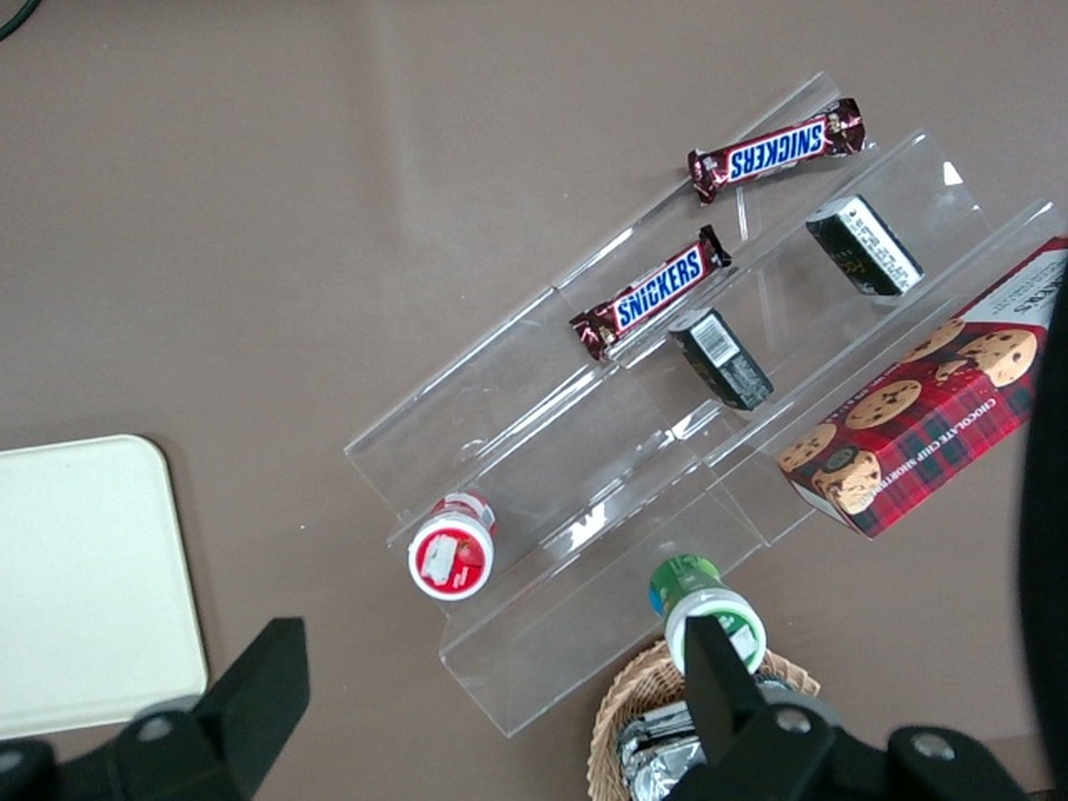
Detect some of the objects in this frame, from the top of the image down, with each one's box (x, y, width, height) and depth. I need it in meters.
- chocolate candy bar: [688, 98, 176, 106]; 0.515 m
- clear acrylic display rack: [345, 132, 718, 604]; 0.592 m
- chocolate candy bar: [806, 195, 118, 100]; 0.425 m
- chocolate candy bar: [569, 225, 162, 135]; 0.499 m
- red cookie box: [778, 239, 290, 298]; 0.376 m
- chocolate candy bar: [669, 309, 105, 102]; 0.430 m
- red and white bottle: [409, 492, 87, 109]; 0.429 m
- wicker basket: [587, 639, 232, 162]; 0.602 m
- silver wrapped snack: [629, 734, 77, 67]; 0.542 m

